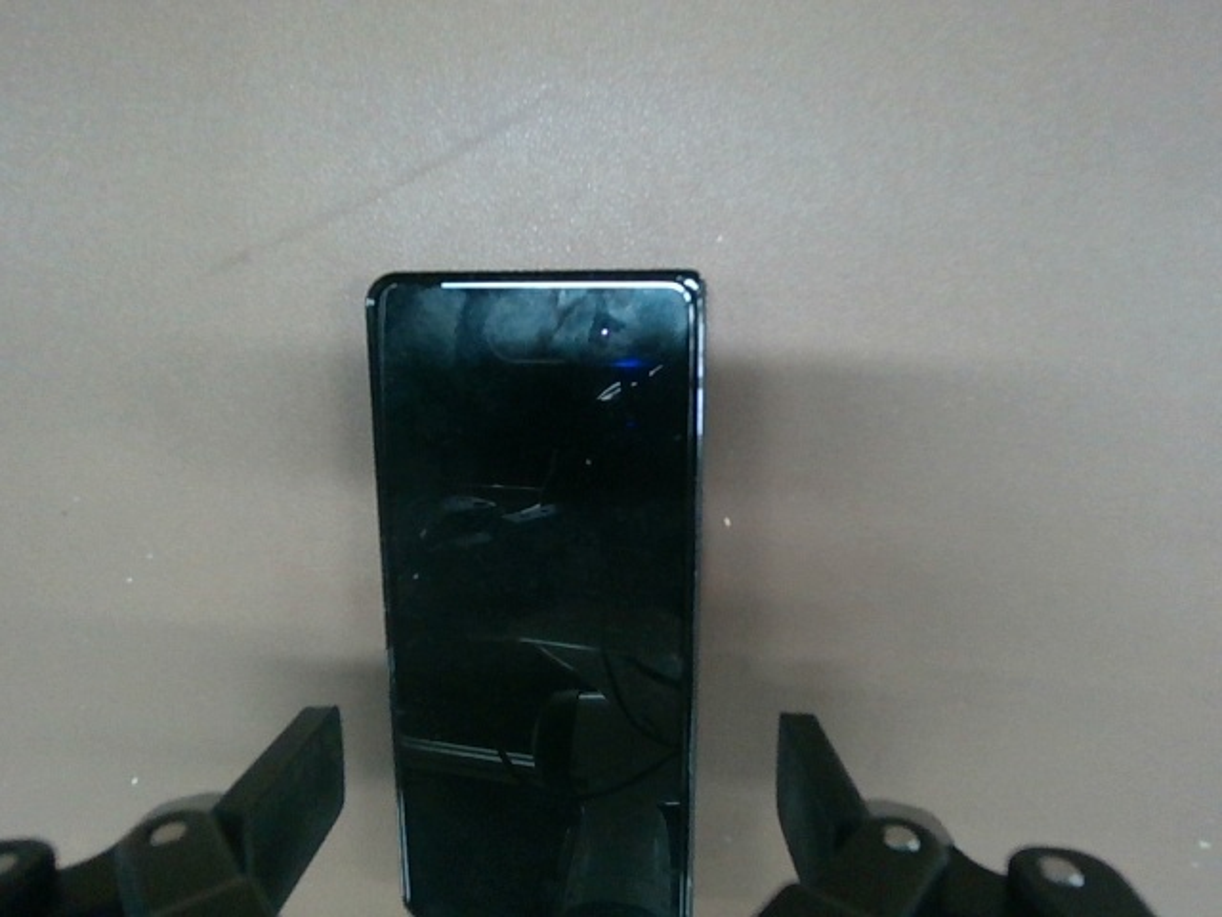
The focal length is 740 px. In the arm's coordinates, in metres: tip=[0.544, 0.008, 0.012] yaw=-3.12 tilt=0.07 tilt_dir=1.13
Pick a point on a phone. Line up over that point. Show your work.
Phone: pixel (539, 572)
Where the gripper would land: (569, 718)
Gap right in the image ≈ -0.006 m
Gap up in the image ≈ 0.035 m
Image right, in the arm's axes = (cos(yaw), sin(yaw)) = (cos(-3.12), sin(-3.12)) = (-1.000, -0.022)
Image up, in the arm's axes = (-sin(yaw), cos(yaw)) = (0.022, -1.000)
Move = gap right · image right + gap up · image up = -0.006 · (-1.000, -0.022) + 0.035 · (0.022, -1.000) = (0.007, -0.035) m
Target = tip + move = (0.544, 0.008) + (0.007, -0.035) = (0.551, -0.027) m
Distance to move = √(0.007² + (-0.035)²) = 0.036 m
Lined up already (within 0.02 m)? 0.036 ≥ 0.02, so no
